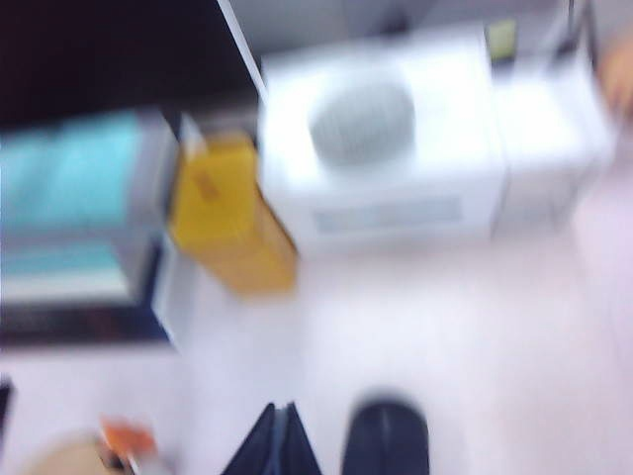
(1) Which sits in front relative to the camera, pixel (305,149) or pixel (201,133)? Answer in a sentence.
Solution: Pixel (305,149) and pixel (201,133) differ in depth, and the closer of them is pixel (305,149).
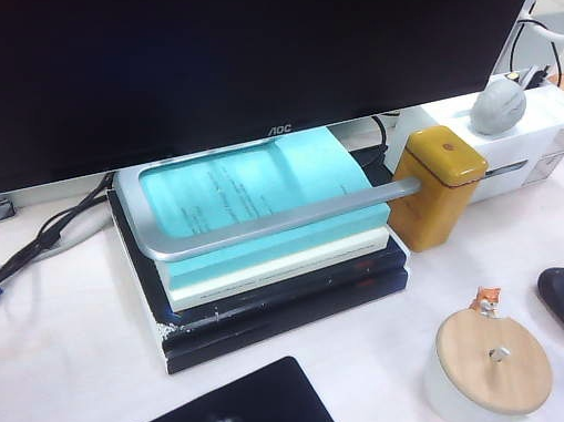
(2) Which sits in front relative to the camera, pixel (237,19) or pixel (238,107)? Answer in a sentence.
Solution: Pixel (237,19) and pixel (238,107) differ in depth, and the closer of them is pixel (237,19).
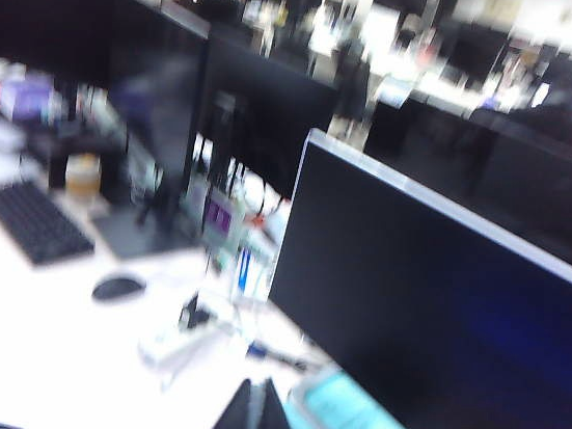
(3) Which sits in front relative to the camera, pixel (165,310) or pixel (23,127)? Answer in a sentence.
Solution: Pixel (165,310) and pixel (23,127) differ in depth, and the closer of them is pixel (165,310).
